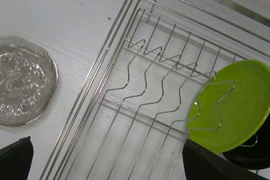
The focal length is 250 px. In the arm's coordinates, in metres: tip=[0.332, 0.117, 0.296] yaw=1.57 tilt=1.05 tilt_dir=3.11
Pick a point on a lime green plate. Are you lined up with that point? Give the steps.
Lime green plate: pixel (232, 104)
Where the gripper would land if lowered vertically: (102, 152)
Offset right in the picture ≈ 0.184 m
Offset up in the picture ≈ 0.068 m
Picture right, in the arm's axes = (cos(yaw), sin(yaw)) = (cos(1.57), sin(1.57)) = (0.001, 1.000)
Picture up, in the arm's axes = (-sin(yaw), cos(yaw)) = (-1.000, 0.001)
Move = offset right * picture right + offset up * picture up = 0.184 * (0.001, 1.000) + 0.068 * (-1.000, 0.001) = (-0.068, 0.184) m
Goal = tip + move = (0.332, 0.117) + (-0.068, 0.184) = (0.264, 0.301) m
Length of the move = sqrt((-0.068)^2 + 0.184^2) = 0.196 m
Lined up (within 0.02 m)? 0.196 >= 0.02, so no
